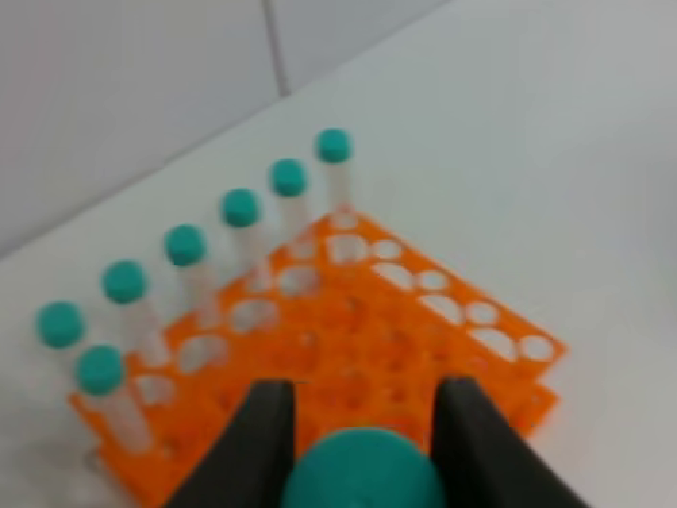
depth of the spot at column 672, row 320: 18.4 inches
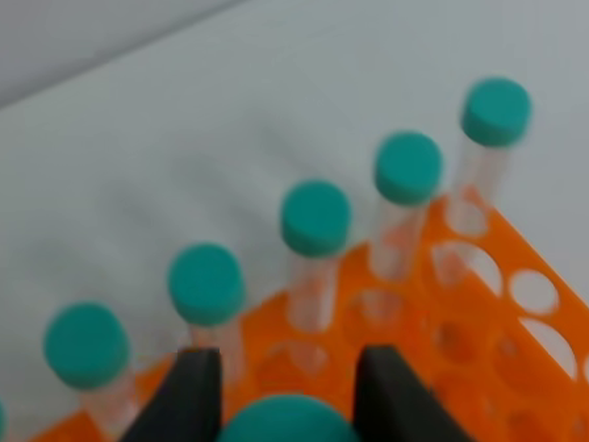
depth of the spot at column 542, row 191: 12.6 inches
